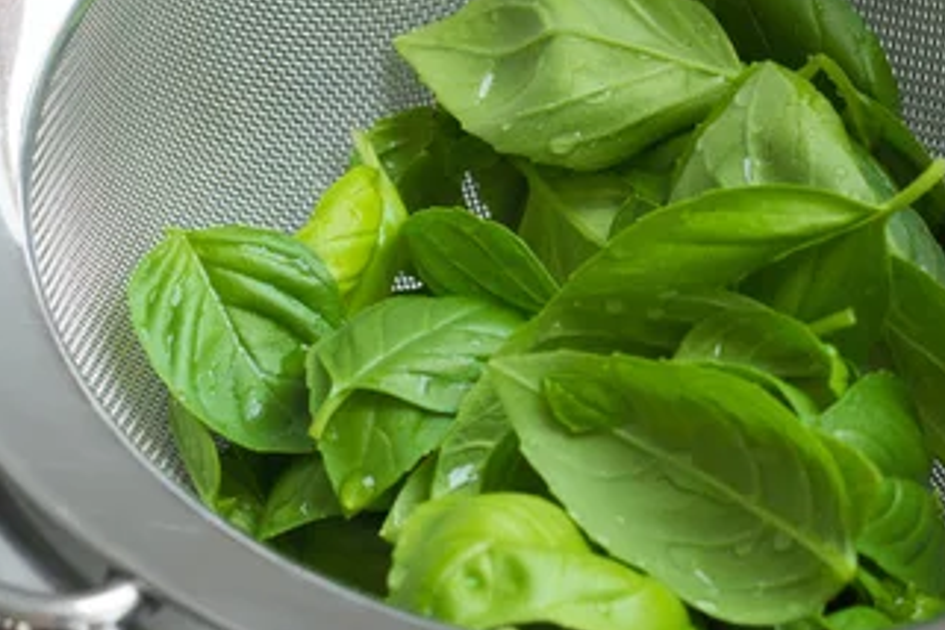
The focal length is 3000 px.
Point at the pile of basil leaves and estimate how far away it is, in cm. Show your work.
Pixel: (616, 301)
Edges: (201, 496), (925, 151)
Span in pixels = sqrt((925 - 201)**2 + (496 - 151)**2) = 802 px
Actual span ~ 10.2 cm
Depth = focal length * actual span / span in pixels = 3000 * 10.2 / 802 = 38.2 cm
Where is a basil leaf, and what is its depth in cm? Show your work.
Pixel: (722, 236)
Edges: (546, 310), (940, 178)
Span in pixels = sqrt((940 - 546)**2 + (310 - 178)**2) = 416 px
Actual span ~ 5.1 cm
Depth = focal length * actual span / span in pixels = 3000 * 5.1 / 416 = 36.8 cm
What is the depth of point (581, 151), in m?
0.41
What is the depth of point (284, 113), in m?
0.44
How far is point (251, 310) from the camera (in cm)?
38.8
